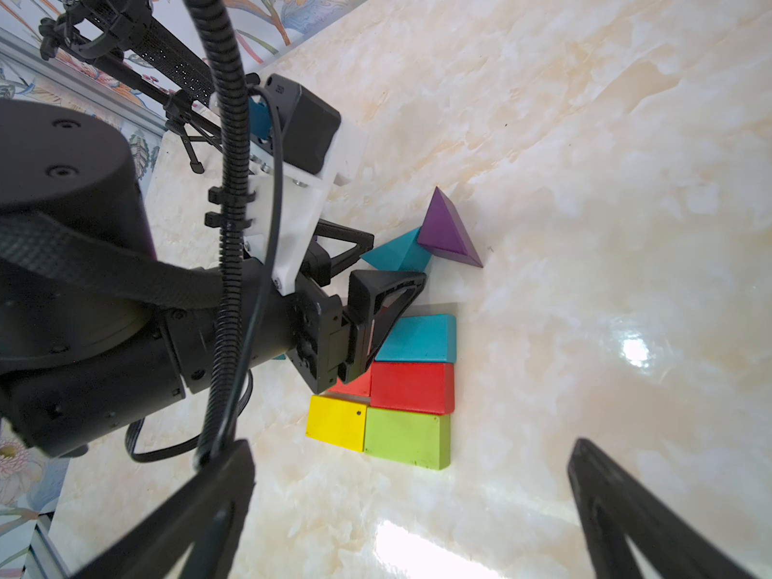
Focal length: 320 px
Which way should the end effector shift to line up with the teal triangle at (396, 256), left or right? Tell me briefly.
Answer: The answer is left.
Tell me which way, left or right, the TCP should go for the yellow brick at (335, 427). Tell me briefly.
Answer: My answer: left.
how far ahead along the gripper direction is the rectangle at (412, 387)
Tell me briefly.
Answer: Something like 10.5 cm.
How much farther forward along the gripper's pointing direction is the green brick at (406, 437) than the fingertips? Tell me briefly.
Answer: About 8.6 cm.
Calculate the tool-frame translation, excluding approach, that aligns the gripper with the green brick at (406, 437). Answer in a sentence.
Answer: It's 0.4 cm to the left and 9.7 cm down in the gripper's frame.
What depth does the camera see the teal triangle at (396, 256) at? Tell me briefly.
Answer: About 23.8 cm from the camera.
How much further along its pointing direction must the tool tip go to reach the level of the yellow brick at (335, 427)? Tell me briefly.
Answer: It's 11.2 cm.
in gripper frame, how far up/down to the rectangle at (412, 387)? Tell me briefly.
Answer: Go 7.4 cm down.
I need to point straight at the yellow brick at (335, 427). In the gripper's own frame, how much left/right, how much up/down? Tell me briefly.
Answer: You'd move 5.9 cm to the left and 11.9 cm down.
